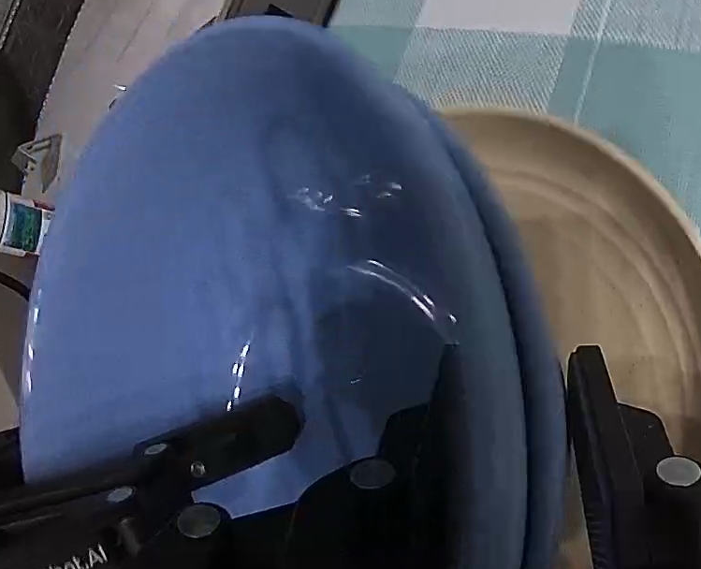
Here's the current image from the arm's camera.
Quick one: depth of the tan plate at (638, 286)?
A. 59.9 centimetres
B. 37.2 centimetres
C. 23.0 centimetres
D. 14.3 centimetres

D. 14.3 centimetres

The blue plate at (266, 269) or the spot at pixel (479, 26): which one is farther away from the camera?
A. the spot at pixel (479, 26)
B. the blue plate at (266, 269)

A. the spot at pixel (479, 26)

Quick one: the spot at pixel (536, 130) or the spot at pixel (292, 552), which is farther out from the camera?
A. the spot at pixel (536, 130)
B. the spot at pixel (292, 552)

A. the spot at pixel (536, 130)

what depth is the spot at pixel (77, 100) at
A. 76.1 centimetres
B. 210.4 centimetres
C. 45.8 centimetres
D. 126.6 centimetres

A. 76.1 centimetres

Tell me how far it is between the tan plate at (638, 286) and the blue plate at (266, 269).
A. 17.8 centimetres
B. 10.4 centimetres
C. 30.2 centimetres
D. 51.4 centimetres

B. 10.4 centimetres

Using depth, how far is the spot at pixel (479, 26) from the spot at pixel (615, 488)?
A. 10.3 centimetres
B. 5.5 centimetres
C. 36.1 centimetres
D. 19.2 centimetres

D. 19.2 centimetres

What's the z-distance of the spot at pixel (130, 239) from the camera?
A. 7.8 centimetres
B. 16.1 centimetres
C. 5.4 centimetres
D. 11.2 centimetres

B. 16.1 centimetres

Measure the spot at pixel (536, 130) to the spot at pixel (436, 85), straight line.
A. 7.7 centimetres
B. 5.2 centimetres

A. 7.7 centimetres

